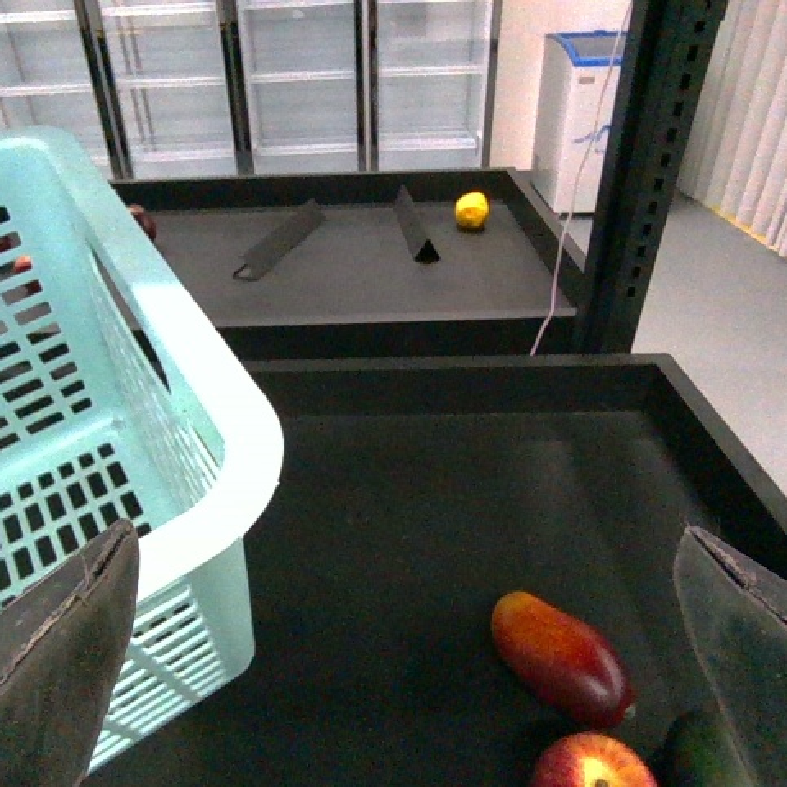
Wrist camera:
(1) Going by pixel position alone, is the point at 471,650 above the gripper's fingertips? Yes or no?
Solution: No.
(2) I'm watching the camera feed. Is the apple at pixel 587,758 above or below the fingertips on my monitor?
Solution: Below.
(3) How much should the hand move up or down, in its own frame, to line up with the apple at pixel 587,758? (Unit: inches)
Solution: Down 13.1 inches.
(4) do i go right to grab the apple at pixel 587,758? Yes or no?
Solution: Yes.
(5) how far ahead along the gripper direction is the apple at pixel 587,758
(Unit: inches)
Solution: 6.6 inches.
